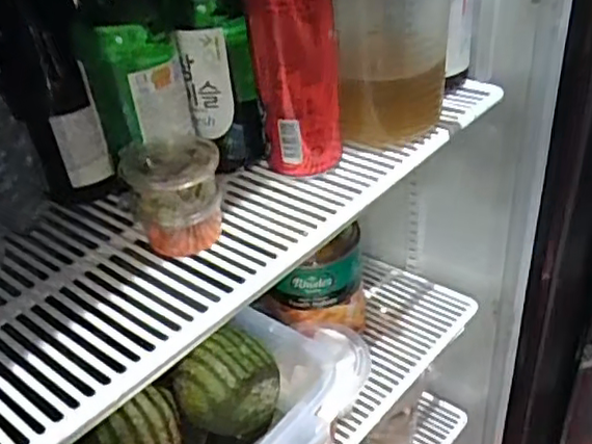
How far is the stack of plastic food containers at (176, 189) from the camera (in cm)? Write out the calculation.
Opposite edges: (170, 138), (170, 258)
Actual span ≈ 7.8 cm
Span in pixels = 258 - 138 = 120 px
Focal length ≈ 670 px
Distance = focal length · actual span / span in pixels = 670 · 7.8 / 120 = 43.5 cm
